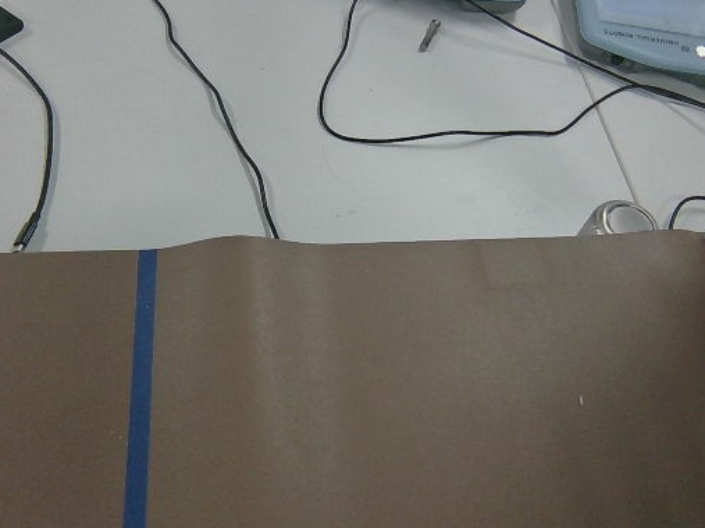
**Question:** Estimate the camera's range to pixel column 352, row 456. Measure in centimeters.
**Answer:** ~33.0 centimeters.

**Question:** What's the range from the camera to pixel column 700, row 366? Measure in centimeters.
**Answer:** ~38.1 centimeters.

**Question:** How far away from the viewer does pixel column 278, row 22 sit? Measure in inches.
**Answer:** ~25.8 inches.

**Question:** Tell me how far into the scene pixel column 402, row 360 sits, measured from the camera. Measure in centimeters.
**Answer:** ~36.1 centimeters.

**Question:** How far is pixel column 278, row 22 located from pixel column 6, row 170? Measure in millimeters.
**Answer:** ~295 millimeters.

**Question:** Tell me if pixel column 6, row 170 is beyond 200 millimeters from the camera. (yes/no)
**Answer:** Yes.

